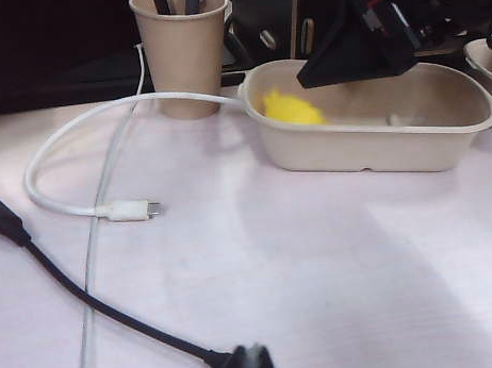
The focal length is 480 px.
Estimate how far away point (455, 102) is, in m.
0.39
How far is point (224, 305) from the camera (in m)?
0.26
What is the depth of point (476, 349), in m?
0.24
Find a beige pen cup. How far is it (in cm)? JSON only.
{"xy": [181, 45], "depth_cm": 36.4}
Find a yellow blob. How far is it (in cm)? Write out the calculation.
Location: (288, 109)
Edges: (264, 101), (325, 120)
Size in the image = √((325 − 264)² + (120 − 101)²) = 64 px
True size ≈ 5.6 cm
Distance = focal length × true size / size in the image = 480 × 5.6 / 64 = 42.0 cm
